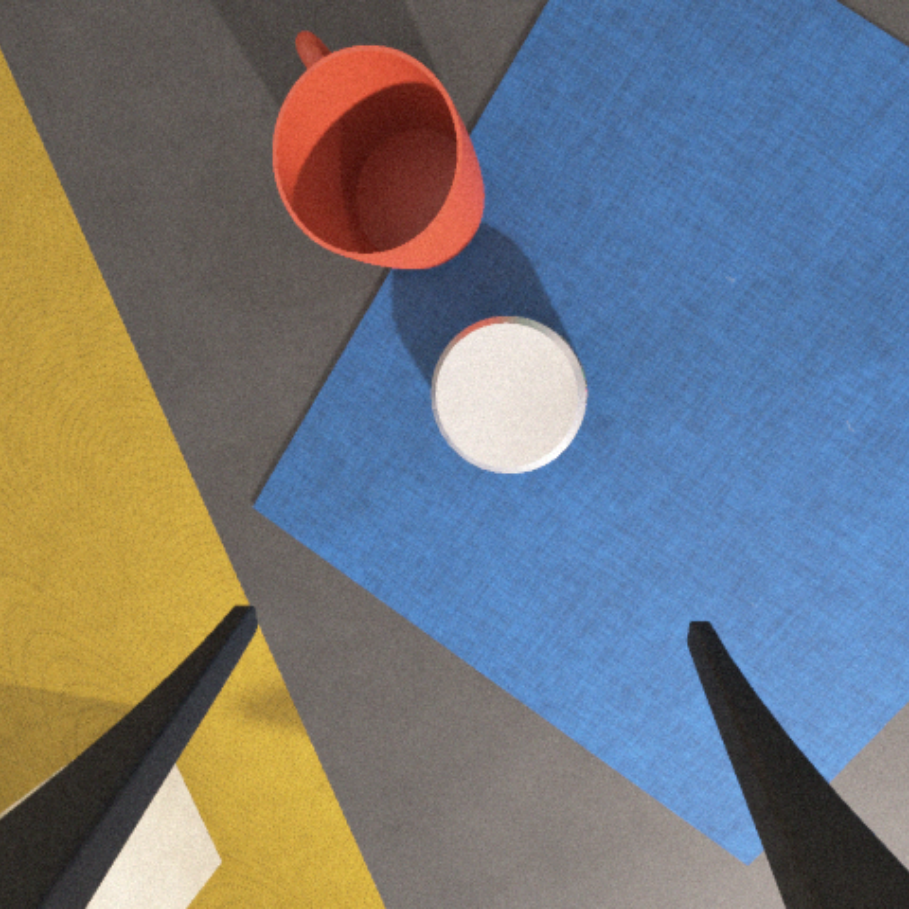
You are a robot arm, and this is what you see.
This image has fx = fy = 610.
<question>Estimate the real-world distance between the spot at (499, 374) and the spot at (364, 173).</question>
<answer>6 in</answer>
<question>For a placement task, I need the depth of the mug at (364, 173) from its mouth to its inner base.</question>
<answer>3 in</answer>
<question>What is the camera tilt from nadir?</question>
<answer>17°</answer>
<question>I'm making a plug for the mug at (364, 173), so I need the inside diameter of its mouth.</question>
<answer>3 in</answer>
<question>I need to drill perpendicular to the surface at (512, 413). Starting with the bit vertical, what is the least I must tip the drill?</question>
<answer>0°</answer>
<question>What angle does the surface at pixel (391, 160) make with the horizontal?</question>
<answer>0°</answer>
